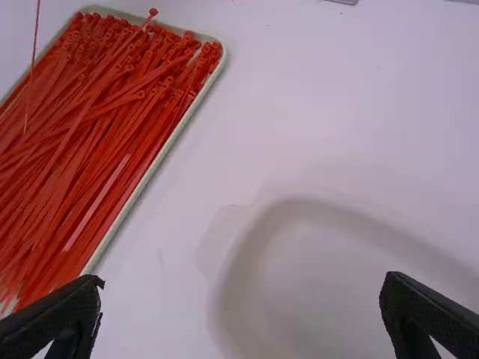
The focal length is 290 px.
If I wanted my jaws lined up with the shallow white dish at (224, 231), how far would I slide sideways? Answer in a sentence.
=> The arm's lateral step to align the jaws with the shallow white dish at (224, 231) is 0.6 inches to the left.
would 10 inches of forward travel leave the gripper short of the shallow white dish at (224, 231)
(Y/N)
=> N
